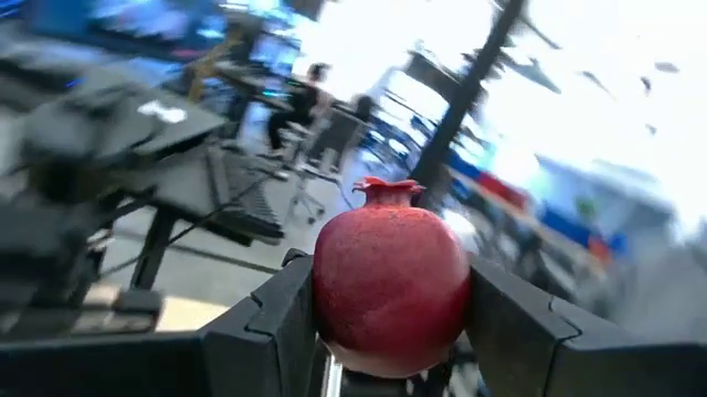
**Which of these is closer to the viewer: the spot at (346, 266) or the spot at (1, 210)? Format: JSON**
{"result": "spot at (346, 266)"}

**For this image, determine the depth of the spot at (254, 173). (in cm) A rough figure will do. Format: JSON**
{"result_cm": 100}

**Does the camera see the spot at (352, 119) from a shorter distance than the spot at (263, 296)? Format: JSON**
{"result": false}

